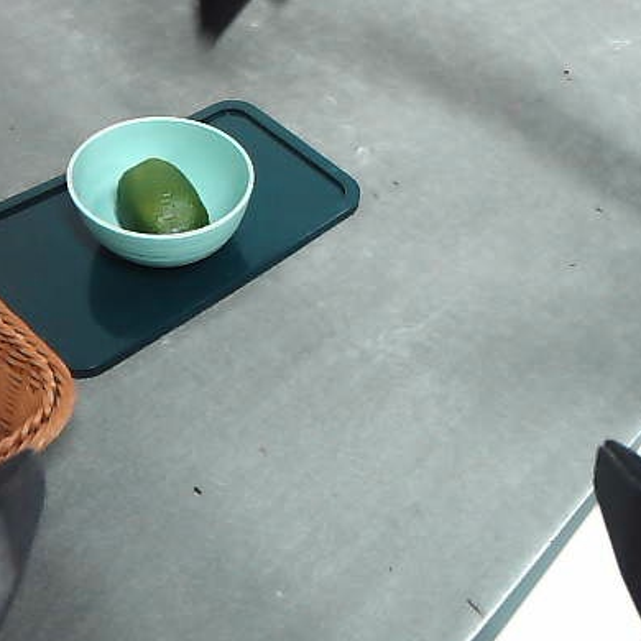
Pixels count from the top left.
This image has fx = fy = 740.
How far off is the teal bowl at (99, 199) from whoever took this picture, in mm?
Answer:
518
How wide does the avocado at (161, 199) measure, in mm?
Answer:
56
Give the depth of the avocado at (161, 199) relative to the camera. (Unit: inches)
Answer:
19.7
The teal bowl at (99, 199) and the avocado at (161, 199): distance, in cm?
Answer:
5.0
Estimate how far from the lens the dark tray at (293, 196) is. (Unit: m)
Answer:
0.575
